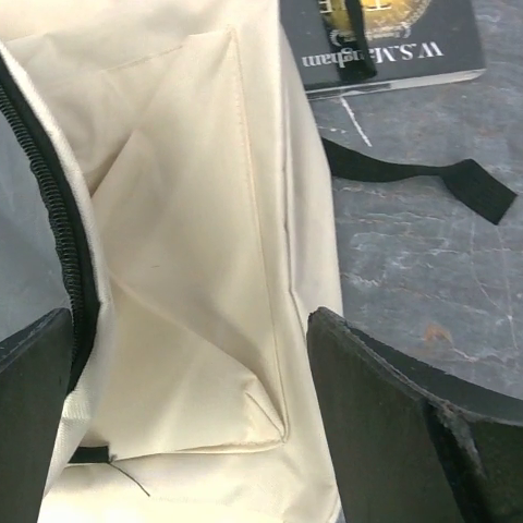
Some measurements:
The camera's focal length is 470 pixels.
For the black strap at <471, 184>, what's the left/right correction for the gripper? Right by 19.3 cm.
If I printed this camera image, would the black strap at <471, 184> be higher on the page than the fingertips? Yes.
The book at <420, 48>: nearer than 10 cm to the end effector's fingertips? No.
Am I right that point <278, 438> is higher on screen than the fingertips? No.
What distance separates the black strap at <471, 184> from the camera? 32.4 cm.
